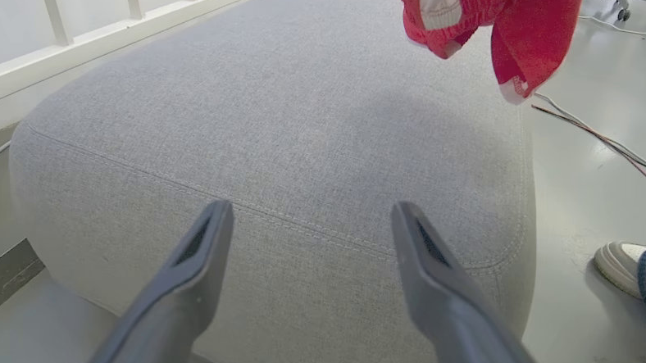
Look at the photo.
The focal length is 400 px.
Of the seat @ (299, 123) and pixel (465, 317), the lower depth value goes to pixel (465, 317).
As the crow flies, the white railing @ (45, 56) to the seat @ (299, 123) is 56.3 cm.
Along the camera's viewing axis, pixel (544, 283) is 69.3 cm out.
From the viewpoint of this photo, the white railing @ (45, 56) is 65.3 cm away.
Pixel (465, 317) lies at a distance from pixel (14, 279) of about 69.5 cm.
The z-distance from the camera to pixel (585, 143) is 113.1 cm.
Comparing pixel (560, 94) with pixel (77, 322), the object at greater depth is pixel (560, 94).
